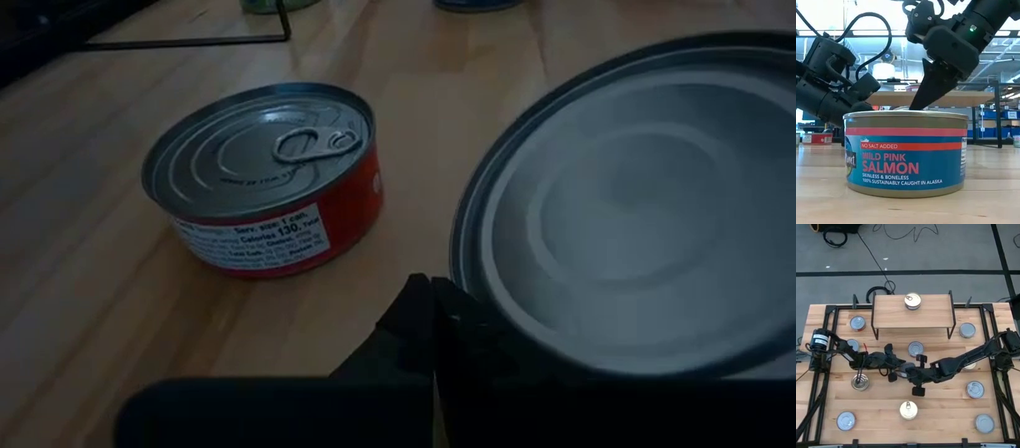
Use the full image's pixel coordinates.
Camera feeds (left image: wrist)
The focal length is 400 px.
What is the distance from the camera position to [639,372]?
0.290ft

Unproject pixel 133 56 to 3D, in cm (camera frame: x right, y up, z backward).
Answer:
(-21.3, 13.7, -31.9)

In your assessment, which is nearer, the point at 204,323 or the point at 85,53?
the point at 204,323

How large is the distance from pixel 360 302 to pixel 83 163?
0.180m

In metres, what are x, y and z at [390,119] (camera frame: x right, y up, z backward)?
(-0.006, 0.057, -0.213)

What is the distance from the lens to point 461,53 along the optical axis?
0.870 ft

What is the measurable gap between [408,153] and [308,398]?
163 mm

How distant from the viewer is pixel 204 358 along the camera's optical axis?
12.1 centimetres

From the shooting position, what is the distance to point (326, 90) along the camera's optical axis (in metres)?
0.170

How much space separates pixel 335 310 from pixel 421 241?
0.041 m

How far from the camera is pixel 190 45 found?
0.323 metres

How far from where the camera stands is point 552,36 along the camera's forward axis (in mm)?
274

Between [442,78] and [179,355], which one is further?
[442,78]

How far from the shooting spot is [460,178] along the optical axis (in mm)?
173

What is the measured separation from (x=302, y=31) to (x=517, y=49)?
171 mm

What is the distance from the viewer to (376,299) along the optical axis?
0.132m

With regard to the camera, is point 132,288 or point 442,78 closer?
point 132,288
